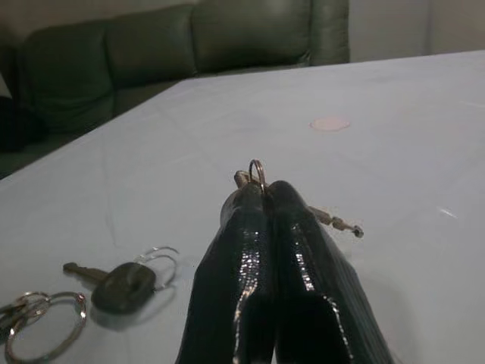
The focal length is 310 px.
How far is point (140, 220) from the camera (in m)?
0.248
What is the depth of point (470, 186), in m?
0.223
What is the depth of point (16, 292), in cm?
19.4
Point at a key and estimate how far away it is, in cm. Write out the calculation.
Pixel: (125, 288)
Edges: (109, 272), (110, 313)
Span in the image = √((110 − 109)² + (313 − 272)²) = 41 px
Real span ≈ 2.4 cm
Depth = focal length × real span / span in the image = 310 × 2.4 / 41 = 18.1 cm
